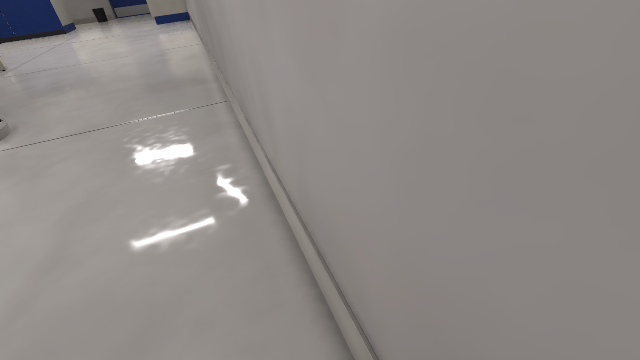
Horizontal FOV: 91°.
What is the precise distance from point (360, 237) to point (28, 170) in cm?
148.6

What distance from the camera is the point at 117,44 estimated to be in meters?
3.893

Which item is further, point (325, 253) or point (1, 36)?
point (1, 36)

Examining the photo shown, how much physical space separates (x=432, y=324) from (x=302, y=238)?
1.481ft

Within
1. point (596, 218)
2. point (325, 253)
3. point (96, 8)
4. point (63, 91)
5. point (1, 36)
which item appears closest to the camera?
point (596, 218)

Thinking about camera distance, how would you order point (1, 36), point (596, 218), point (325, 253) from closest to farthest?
point (596, 218)
point (325, 253)
point (1, 36)

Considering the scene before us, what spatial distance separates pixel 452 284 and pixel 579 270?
9.0 centimetres

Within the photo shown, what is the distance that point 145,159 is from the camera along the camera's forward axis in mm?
1212

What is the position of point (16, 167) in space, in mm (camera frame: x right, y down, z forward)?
(-1221, -50, 1268)

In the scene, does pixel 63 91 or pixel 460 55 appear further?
pixel 63 91

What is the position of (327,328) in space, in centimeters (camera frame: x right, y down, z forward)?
(1.4, 27.0, 57.4)

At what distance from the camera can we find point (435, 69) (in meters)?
0.160

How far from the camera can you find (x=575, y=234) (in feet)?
0.381

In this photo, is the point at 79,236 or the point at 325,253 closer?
the point at 325,253

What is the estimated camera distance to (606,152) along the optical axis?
9.9cm

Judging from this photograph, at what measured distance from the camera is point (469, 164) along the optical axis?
157mm

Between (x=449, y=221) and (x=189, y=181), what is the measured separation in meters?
1.000

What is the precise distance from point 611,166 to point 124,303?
0.803m

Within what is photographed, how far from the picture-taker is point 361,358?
0.473 m

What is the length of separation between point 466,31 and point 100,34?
6457 millimetres

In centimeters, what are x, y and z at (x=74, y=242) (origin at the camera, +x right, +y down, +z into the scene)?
(-65.9, 16.8, 84.6)

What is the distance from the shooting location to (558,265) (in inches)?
4.98

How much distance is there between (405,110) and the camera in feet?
0.640
